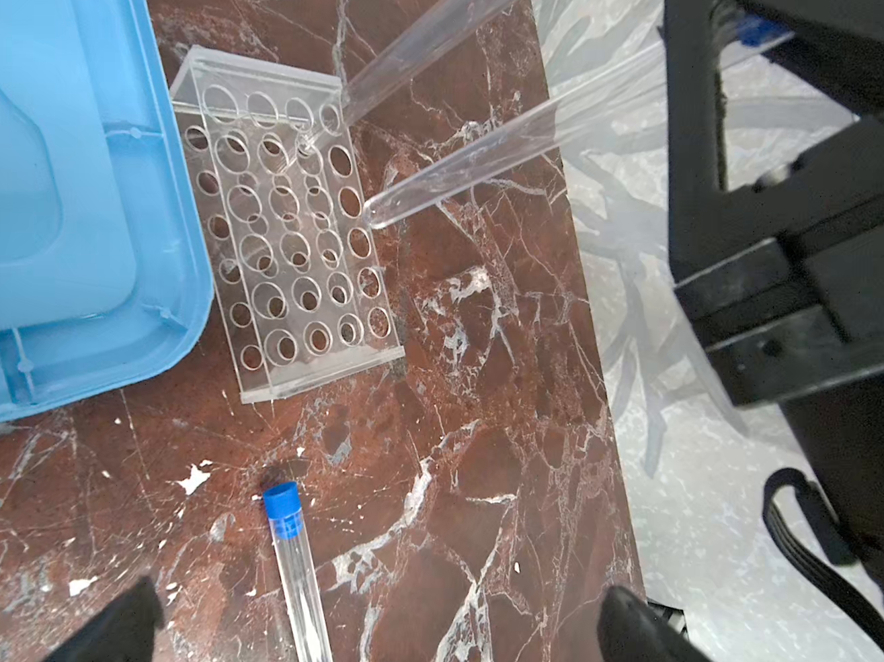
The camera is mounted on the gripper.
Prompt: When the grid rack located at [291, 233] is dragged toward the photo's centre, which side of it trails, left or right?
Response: left

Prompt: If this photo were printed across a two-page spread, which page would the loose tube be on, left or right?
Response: left

